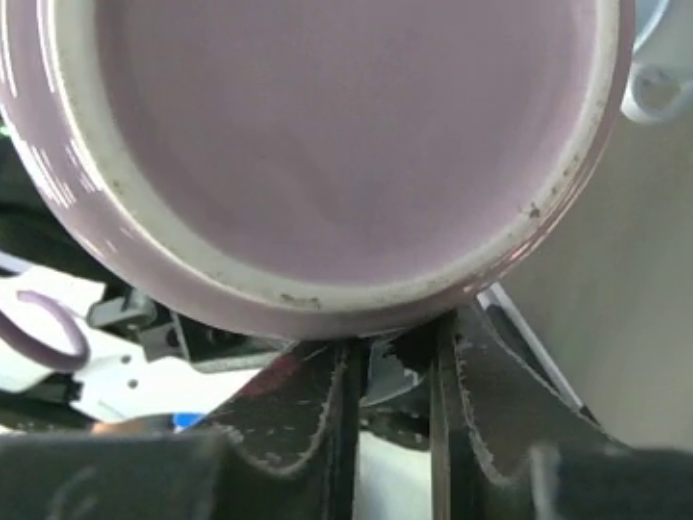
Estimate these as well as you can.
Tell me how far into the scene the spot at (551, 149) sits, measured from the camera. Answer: About 0.096 metres.
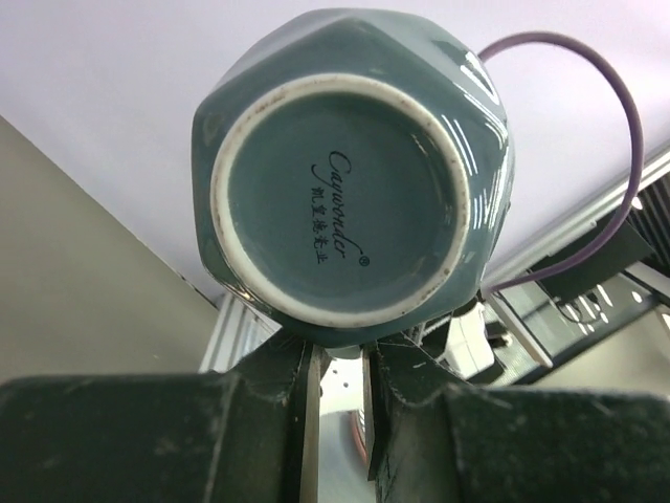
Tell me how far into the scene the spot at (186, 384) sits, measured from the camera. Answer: About 0.039 metres.
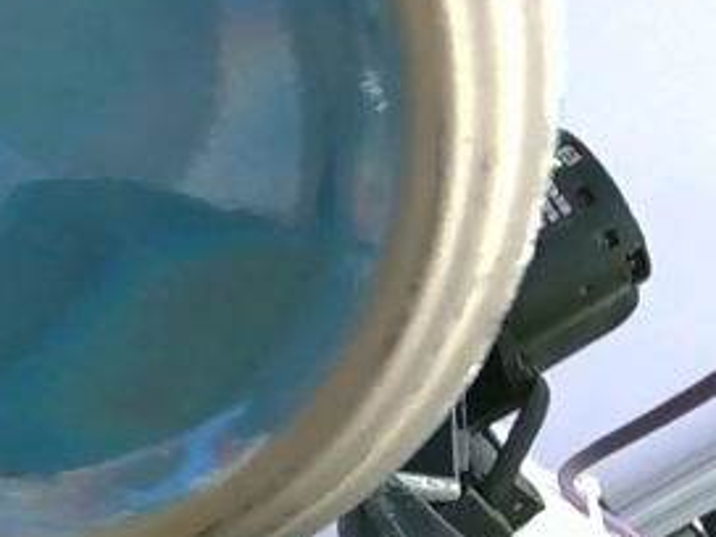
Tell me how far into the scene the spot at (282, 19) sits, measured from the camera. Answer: About 0.074 metres.
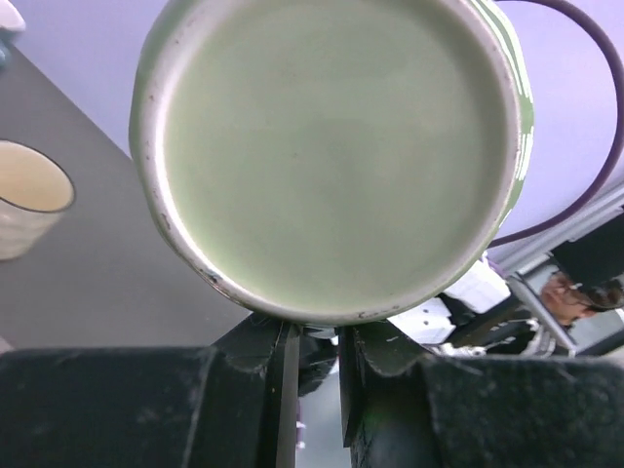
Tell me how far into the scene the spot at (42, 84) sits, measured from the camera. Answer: About 0.598 metres.
